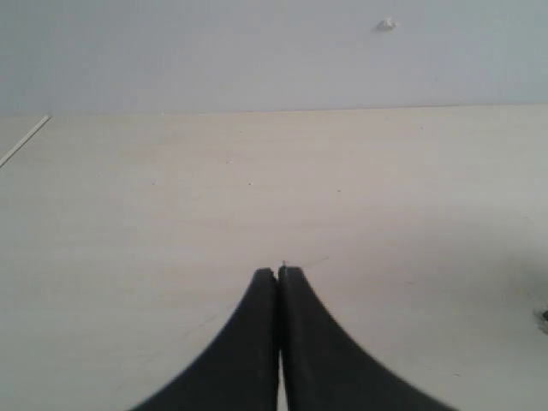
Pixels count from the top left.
**What's the distance from my viewpoint to point <451, 124>? Give it in inches.**
About 24.5 in

**What's the distance from my viewpoint to point <288, 78>? Give it in inches.**
About 25.7 in

**What's the distance from my viewpoint to point <302, 173>? Give it in inches.**
About 20.7 in

**What's the distance from my viewpoint to point <317, 372>? Give it in inches.**
About 2.7 in

**What's the distance from my viewpoint to point <465, 133>? Give it in inches.**
About 23.5 in

